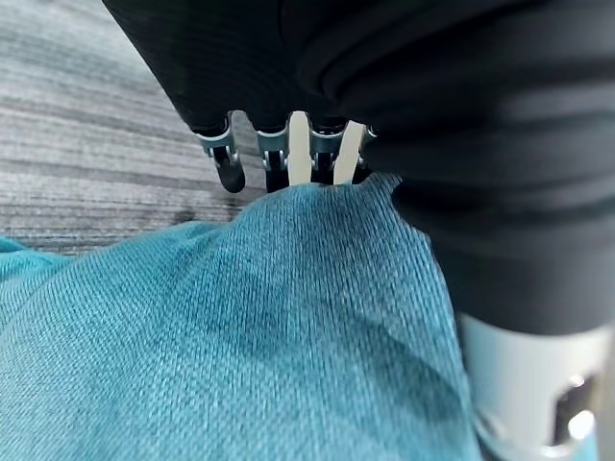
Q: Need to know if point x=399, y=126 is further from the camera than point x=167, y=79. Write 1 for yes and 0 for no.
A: 0
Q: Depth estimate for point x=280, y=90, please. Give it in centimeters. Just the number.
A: 9.3
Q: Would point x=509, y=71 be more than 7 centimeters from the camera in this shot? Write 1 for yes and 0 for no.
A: 0
